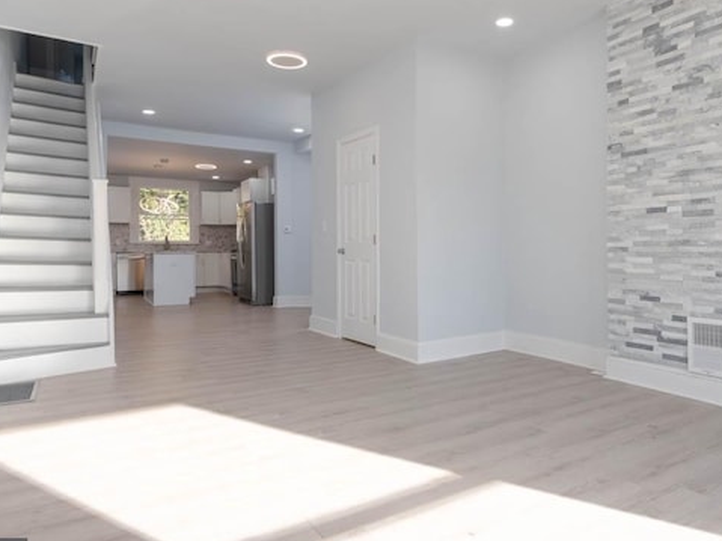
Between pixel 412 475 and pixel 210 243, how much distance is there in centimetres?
1087

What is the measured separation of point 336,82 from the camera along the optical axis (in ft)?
17.8

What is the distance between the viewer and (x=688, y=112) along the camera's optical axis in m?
3.08

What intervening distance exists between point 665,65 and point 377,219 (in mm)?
2620

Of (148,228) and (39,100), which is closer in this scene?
(39,100)

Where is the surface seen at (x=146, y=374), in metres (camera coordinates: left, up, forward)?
(1.59, -0.77, 4.06)

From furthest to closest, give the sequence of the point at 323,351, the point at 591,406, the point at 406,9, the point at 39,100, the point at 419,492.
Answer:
1. the point at 39,100
2. the point at 323,351
3. the point at 406,9
4. the point at 591,406
5. the point at 419,492

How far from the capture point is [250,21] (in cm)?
400

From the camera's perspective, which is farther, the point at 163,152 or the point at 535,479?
the point at 163,152

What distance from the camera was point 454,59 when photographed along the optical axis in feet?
14.5

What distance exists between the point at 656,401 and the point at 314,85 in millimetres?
4412

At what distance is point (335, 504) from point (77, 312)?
3406 millimetres

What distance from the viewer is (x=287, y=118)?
7.00 metres

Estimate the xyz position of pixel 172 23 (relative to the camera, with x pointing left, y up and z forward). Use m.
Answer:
(1.45, 1.93, 4.08)

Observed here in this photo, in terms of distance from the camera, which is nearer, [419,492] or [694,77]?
[419,492]

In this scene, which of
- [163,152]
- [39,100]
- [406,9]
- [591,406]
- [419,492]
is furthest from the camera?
[163,152]

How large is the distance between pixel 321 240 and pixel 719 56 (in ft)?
13.3

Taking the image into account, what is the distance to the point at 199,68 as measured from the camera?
16.7 feet

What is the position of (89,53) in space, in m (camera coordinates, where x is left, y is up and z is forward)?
(3.14, 2.54, 6.21)

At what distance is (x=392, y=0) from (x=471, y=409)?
9.27ft

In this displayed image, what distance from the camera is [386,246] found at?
4.73 metres

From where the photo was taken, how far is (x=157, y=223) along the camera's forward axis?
38.4 ft

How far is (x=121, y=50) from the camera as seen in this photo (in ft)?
15.4
